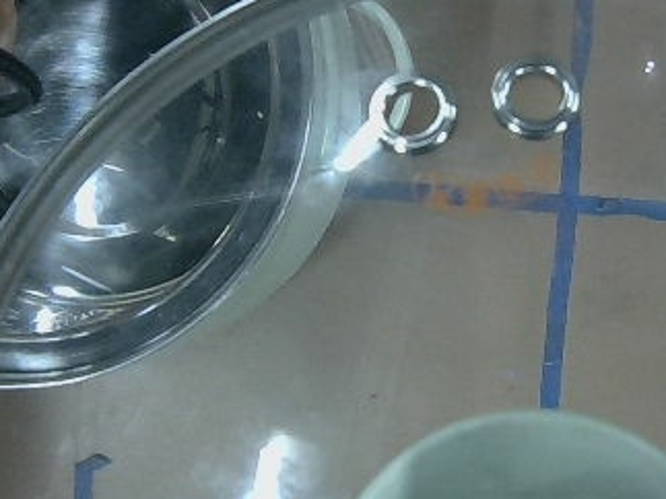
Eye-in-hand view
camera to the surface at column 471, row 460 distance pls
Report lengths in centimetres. 15.1 centimetres
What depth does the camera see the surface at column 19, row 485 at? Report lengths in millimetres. 524 millimetres
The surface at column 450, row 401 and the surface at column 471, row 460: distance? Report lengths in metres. 0.343 metres
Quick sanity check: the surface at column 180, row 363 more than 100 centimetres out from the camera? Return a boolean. False
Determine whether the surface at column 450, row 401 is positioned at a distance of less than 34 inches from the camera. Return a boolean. True
